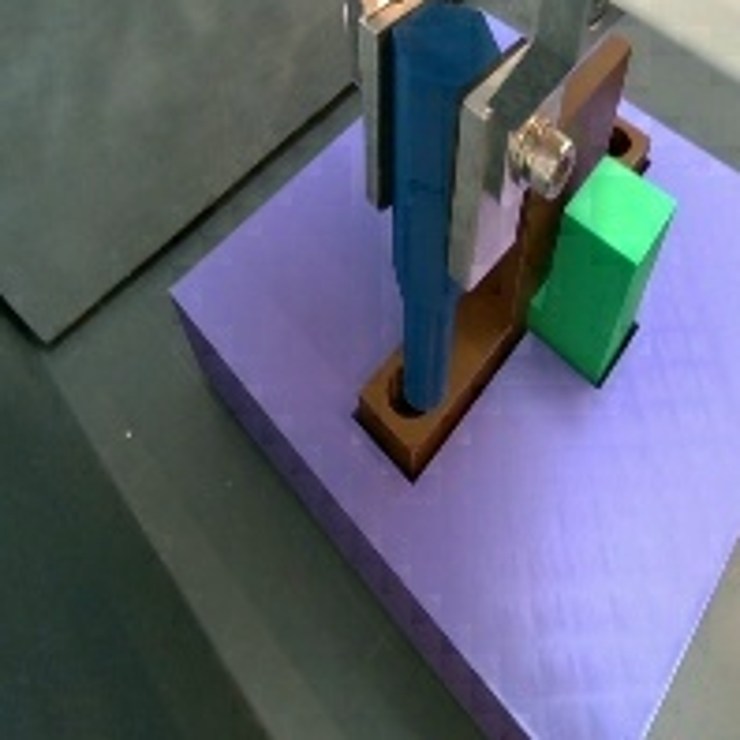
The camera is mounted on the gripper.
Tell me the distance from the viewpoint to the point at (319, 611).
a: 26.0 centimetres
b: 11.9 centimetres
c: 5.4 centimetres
a
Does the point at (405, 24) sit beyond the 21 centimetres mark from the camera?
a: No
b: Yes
a
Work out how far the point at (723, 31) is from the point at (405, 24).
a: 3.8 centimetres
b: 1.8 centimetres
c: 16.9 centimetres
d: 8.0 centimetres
d
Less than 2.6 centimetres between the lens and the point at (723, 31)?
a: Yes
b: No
b
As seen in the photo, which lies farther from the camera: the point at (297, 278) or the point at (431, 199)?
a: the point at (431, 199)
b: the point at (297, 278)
b
